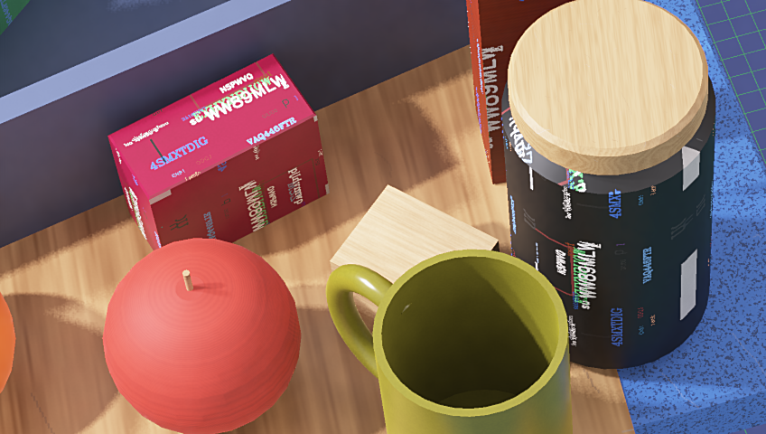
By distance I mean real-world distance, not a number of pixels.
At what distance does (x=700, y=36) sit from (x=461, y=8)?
10.0 cm

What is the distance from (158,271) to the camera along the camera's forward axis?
1009 millimetres

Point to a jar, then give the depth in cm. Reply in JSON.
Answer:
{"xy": [613, 174], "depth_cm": 93.9}

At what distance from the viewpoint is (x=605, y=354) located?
103.2 cm

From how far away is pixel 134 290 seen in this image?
1010mm

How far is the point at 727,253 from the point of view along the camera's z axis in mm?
1073

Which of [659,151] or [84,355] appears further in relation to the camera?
[84,355]

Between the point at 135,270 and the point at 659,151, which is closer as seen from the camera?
the point at 659,151

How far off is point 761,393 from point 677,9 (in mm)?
182

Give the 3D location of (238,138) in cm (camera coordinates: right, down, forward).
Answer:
(-5.5, -3.0, 105.3)

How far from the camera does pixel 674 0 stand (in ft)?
3.750

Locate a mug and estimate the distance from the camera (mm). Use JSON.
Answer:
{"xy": [461, 344], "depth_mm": 1014}

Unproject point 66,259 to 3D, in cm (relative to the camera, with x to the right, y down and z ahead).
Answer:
(-12.5, 1.7, 109.5)

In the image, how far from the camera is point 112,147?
3.489ft

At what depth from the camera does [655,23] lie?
3.140 ft

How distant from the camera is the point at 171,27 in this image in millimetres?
1060

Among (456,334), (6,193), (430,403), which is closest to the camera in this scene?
(430,403)

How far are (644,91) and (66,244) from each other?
27.1 centimetres

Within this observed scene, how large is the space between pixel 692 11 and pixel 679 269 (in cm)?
17.5
